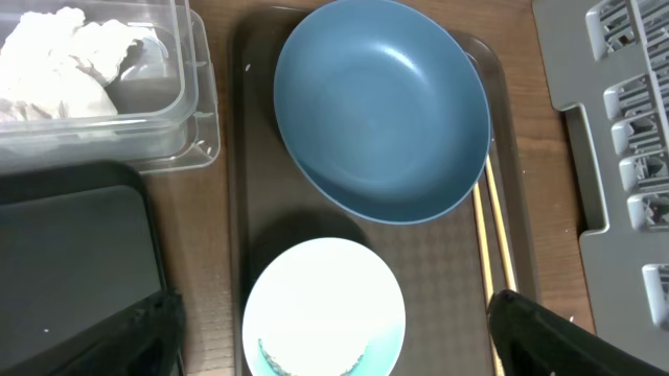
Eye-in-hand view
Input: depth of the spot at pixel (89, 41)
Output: 0.25 meters
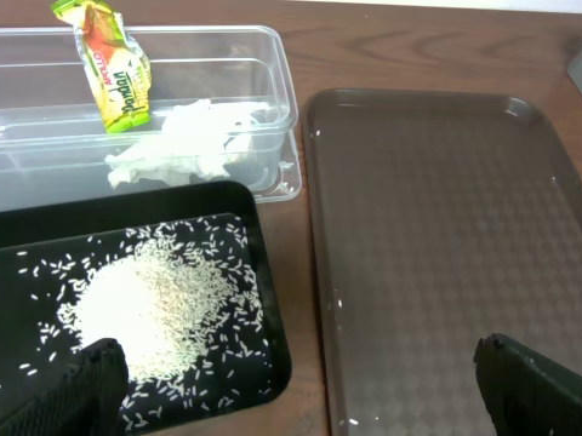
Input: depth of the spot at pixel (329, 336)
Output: 0.33 meters
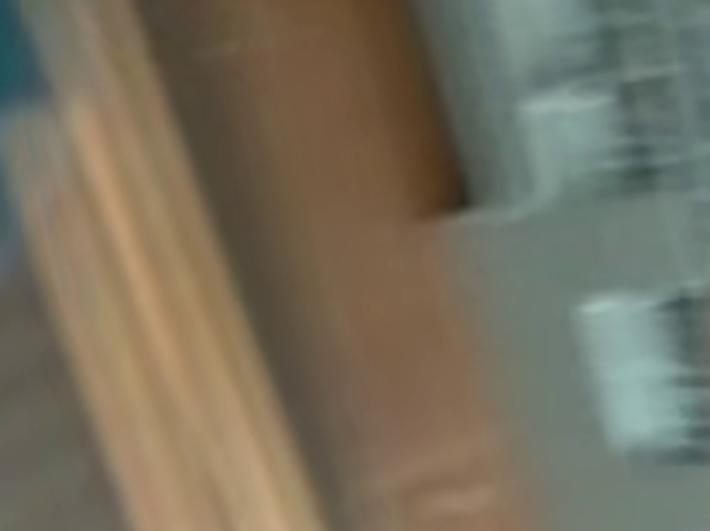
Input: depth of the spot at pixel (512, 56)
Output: 0.36 meters
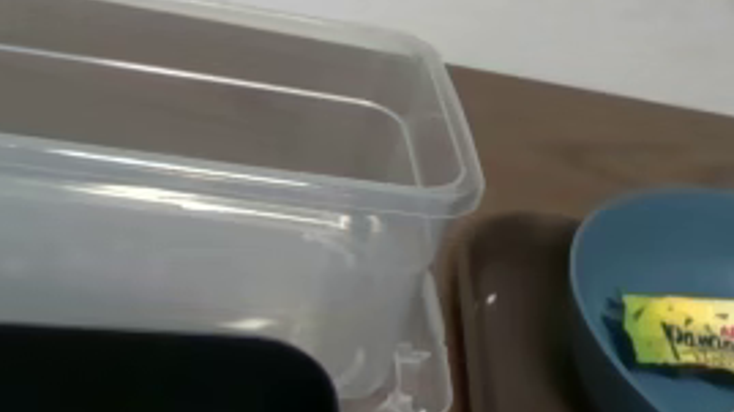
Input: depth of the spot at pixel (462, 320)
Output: 0.38 meters
